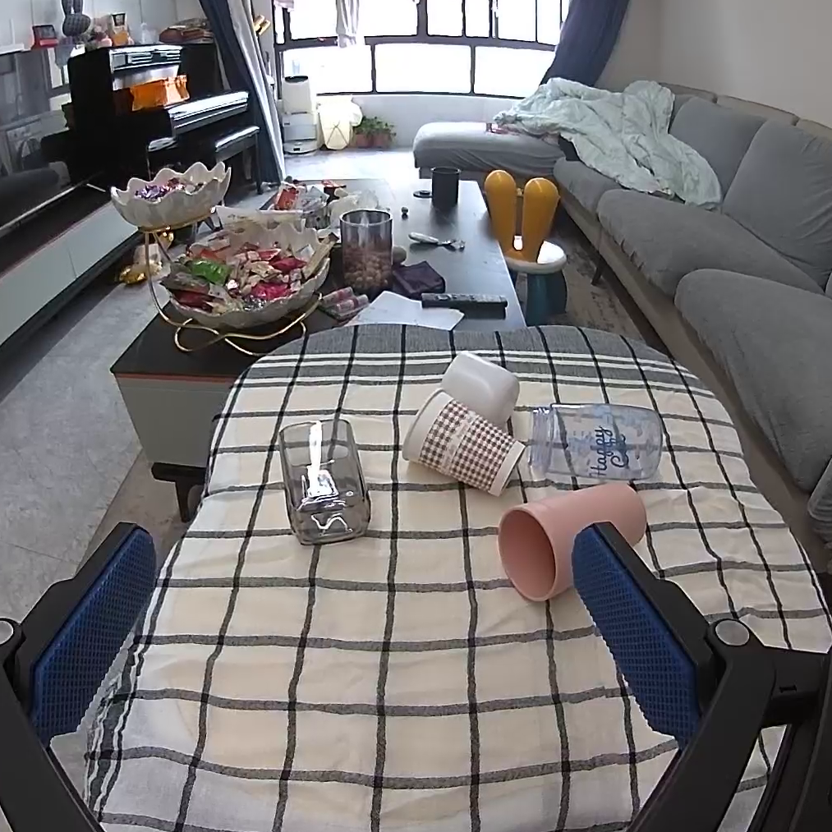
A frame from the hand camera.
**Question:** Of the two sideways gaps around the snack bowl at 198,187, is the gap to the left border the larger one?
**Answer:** No

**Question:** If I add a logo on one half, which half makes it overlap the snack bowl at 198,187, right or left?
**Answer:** Left

